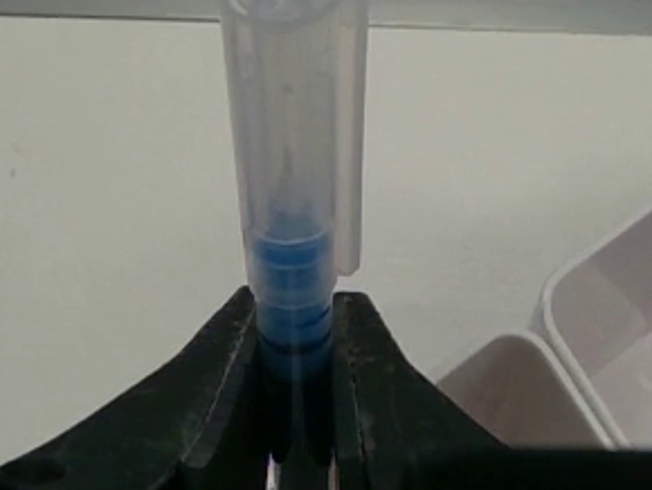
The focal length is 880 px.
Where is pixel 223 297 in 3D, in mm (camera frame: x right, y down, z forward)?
(-37, 19, 321)

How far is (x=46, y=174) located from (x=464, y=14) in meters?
0.192

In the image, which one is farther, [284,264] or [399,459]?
[284,264]

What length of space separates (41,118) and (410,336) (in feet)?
0.581

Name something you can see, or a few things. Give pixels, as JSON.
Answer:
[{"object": "clear cap", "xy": [295, 153]}]

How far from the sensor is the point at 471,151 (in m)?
0.347

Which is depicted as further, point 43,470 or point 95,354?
point 95,354

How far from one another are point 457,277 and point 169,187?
0.117m

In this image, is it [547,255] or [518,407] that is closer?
[518,407]

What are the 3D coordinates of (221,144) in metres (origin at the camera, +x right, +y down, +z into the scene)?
(-0.042, -0.040, 0.352)

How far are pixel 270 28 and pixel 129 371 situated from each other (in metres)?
0.245

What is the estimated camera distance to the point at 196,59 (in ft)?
1.227

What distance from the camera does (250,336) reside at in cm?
11.9

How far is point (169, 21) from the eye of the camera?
1.281 ft

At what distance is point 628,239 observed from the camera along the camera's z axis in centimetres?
18.3

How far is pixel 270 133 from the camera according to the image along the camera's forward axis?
3.50 inches

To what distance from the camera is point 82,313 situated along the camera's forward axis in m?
0.321

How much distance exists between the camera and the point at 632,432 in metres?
0.289
